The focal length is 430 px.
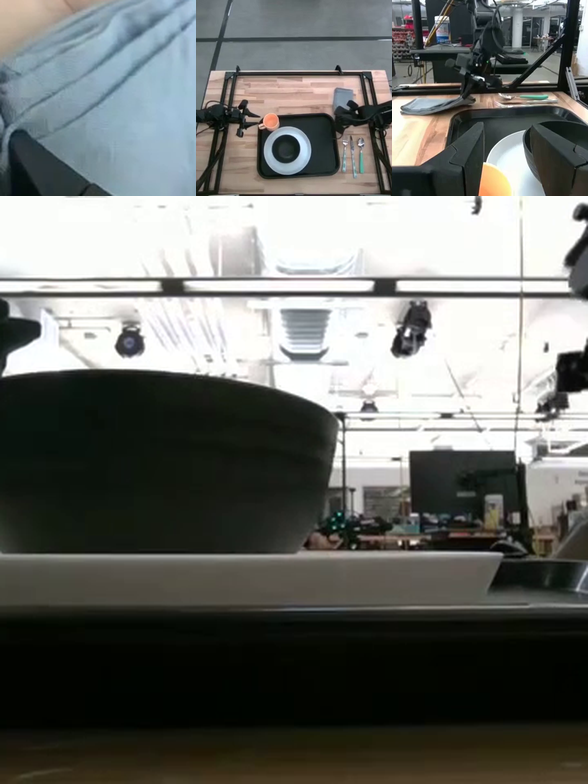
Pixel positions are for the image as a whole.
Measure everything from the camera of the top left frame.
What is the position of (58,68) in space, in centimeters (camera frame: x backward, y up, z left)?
(-16.4, 1.1, 1.5)

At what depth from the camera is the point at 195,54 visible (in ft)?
0.688

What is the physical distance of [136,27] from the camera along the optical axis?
7.59 inches

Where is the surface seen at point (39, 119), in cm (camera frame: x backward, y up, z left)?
(-16.0, -0.8, 2.1)

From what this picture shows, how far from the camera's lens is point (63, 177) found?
79mm

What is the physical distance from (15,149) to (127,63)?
0.337ft

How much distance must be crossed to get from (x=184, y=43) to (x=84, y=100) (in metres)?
0.059

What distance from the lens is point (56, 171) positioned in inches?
3.24

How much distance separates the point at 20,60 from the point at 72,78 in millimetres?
23

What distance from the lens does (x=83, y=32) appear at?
17.5 cm

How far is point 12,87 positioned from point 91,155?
44 millimetres

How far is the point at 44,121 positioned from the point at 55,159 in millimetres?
74

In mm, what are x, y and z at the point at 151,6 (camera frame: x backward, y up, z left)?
(-198, 39, -21)

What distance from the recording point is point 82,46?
0.171 meters

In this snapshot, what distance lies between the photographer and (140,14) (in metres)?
0.194

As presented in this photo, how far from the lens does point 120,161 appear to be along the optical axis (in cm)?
18.3

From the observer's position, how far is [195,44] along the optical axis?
8.27 inches

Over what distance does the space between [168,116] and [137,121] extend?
0.016 metres
